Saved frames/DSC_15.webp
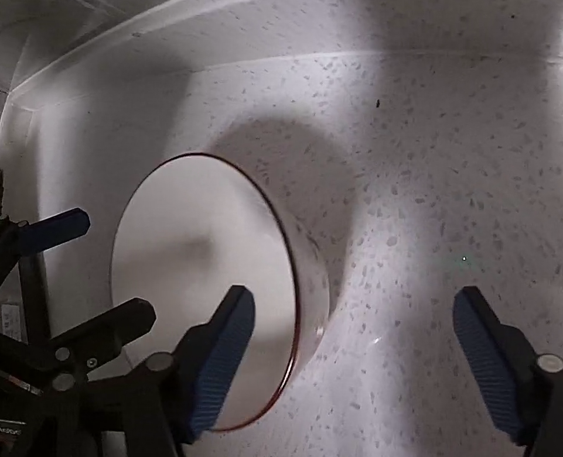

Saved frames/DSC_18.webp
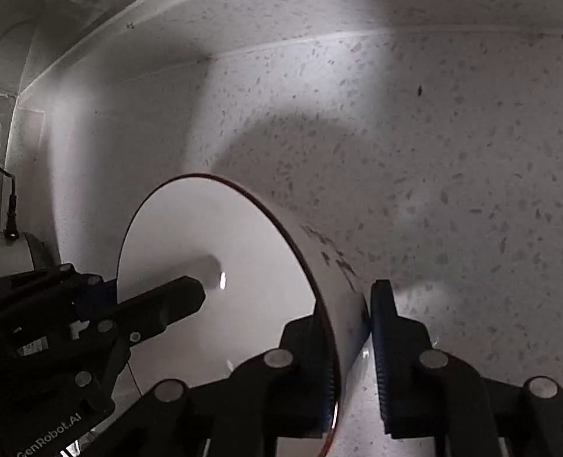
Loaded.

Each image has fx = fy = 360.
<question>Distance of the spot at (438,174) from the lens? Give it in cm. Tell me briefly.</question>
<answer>Close to 11.5 cm.</answer>
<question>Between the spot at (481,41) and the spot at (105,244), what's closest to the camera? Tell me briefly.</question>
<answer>the spot at (481,41)</answer>
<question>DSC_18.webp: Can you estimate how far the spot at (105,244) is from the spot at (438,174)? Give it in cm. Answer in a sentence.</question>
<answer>My estimate is 26.0 cm.</answer>
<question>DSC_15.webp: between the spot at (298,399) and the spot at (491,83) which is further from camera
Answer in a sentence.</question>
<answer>The spot at (298,399) is more distant.</answer>
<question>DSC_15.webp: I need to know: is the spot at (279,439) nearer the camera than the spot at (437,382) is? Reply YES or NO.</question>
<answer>NO</answer>
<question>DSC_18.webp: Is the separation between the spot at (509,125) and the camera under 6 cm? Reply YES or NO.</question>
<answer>NO</answer>
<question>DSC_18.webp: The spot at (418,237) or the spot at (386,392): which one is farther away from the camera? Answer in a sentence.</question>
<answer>The farther one is the spot at (418,237).</answer>
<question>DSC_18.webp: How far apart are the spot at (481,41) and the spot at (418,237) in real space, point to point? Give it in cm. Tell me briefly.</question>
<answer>Estimated: 7.7 cm.</answer>
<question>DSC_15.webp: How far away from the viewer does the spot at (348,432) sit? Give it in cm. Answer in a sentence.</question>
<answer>I'd estimate 15.2 cm.</answer>
